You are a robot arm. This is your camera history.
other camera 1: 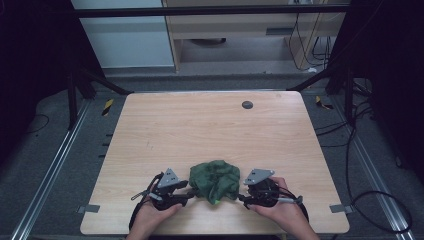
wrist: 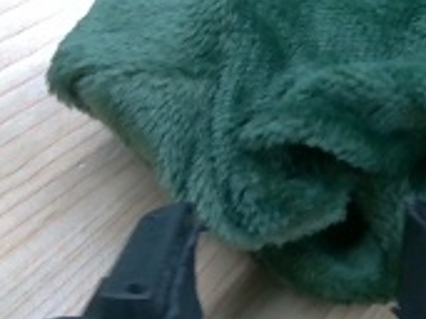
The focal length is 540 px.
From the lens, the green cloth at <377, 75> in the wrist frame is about 92 mm away.
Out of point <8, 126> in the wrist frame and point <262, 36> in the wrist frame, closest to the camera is point <262, 36> in the wrist frame.
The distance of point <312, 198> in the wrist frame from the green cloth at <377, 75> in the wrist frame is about 26 mm.
